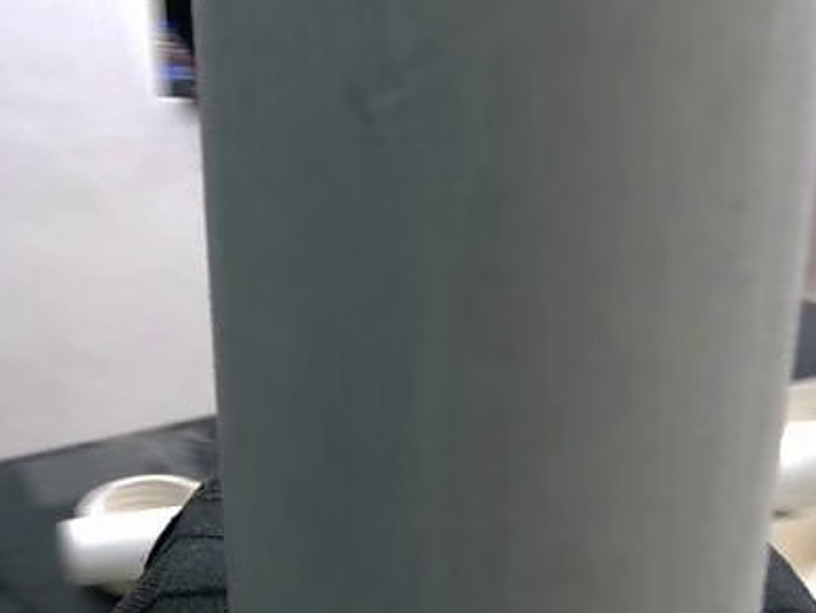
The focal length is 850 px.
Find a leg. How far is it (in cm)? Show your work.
Location: (515, 367)
Edge pixels: (218, 389), (785, 389)
Span in the image = 785 - 218 = 567 px
Actual span ≈ 4.1 cm
Distance from the camera = focal length · actual span / span in the image = 850 · 4.1 / 567 = 6.1 cm
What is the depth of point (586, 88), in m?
0.06
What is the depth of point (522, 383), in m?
0.06
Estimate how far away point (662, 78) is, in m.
0.06
